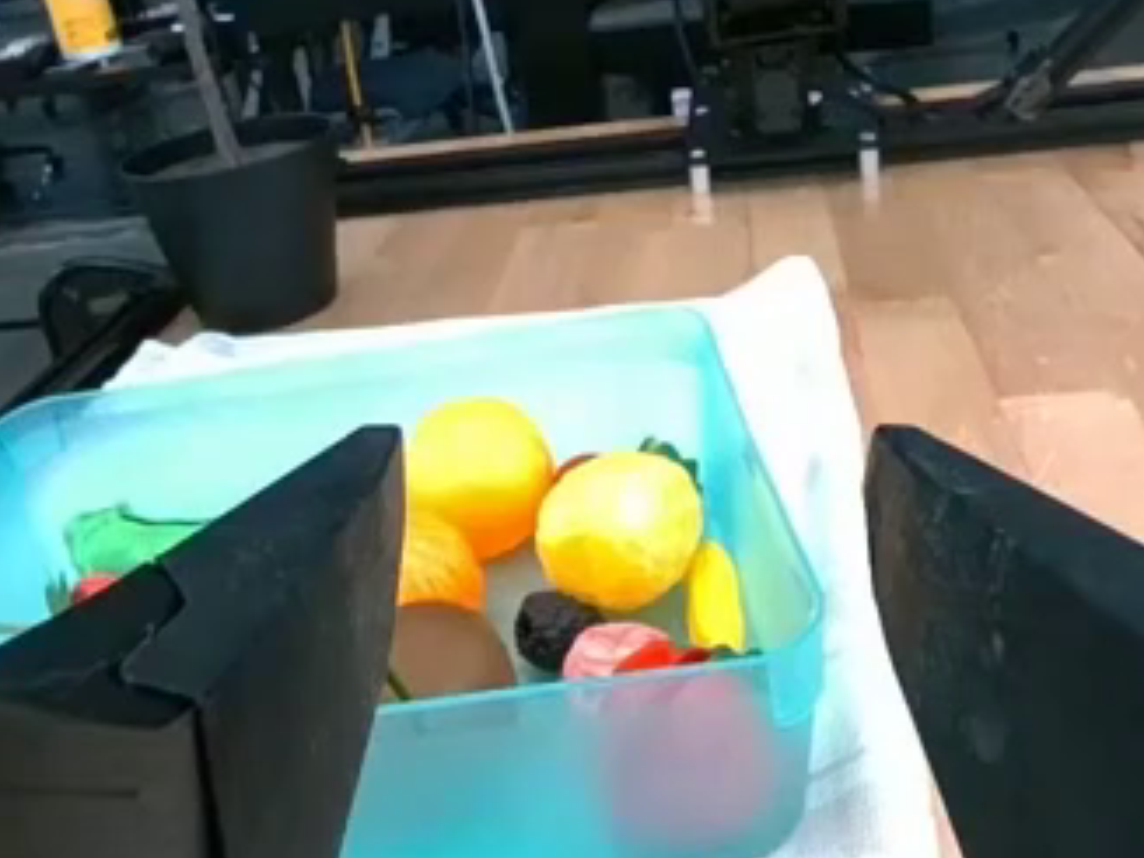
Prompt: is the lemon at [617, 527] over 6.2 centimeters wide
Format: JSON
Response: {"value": false}

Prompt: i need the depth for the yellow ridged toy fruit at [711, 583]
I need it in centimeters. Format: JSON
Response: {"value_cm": 32.0}

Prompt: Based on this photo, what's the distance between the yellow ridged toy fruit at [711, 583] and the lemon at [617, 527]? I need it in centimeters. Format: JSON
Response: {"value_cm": 3.1}

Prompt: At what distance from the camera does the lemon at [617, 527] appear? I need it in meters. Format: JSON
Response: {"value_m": 0.323}

